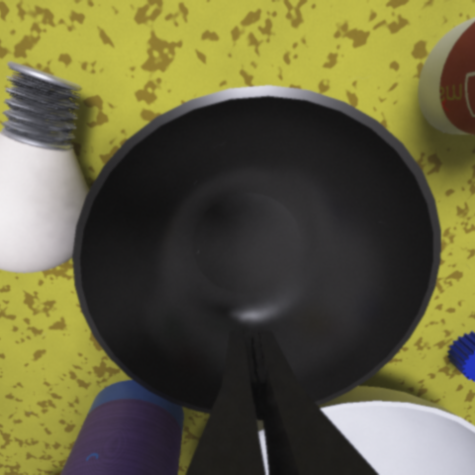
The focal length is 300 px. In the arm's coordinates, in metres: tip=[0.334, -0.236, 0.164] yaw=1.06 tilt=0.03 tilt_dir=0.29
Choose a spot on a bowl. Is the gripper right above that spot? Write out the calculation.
Bowl: pixel (256, 242)
Spot straight below the gripper: (237, 266)
Offset right in the picture ≈ 0.011 m
Offset up in the picture ≈ 0.014 m
Picture right, in the arm's axes = (cos(yaw), sin(yaw)) = (cos(1.06), sin(1.06)) = (0.489, 0.872)
Picture up, in the arm's axes = (-sin(yaw), cos(yaw)) = (-0.872, 0.489)
Move = offset right * picture right + offset up * picture up = 0.011 * (0.489, 0.872) + 0.014 * (-0.872, 0.489) = (-0.007, 0.016) m
New position = tip + move = (0.334, -0.236) + (-0.007, 0.016) = (0.327, -0.220) m
Length of the move = sqrt((-0.007)^2 + 0.016^2) = 0.017 m
Lined up (within 0.02 m)? 0.017 < 0.02, so yes
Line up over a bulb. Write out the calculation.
Bulb: pixel (24, 180)
Spot straight below the gripper: (237, 266)
Offset right in the picture ≈ -0.083 m
Offset up in the picture ≈ 0.057 m
Picture right, in the arm's axes = (cos(yaw), sin(yaw)) = (cos(1.06), sin(1.06)) = (0.489, 0.872)
Picture up, in the arm's axes = (-sin(yaw), cos(yaw)) = (-0.872, 0.489)
Move = offset right * picture right + offset up * picture up = -0.083 * (0.489, 0.872) + 0.057 * (-0.872, 0.489) = (-0.090, -0.045) m
New position = tip + move = (0.334, -0.236) + (-0.090, -0.045) = (0.244, -0.281) m
Length of the move = sqrt((-0.090)^2 + (-0.045)^2) = 0.101 m
Lined up already (within 0.02 m)? 0.101 >= 0.02, so no
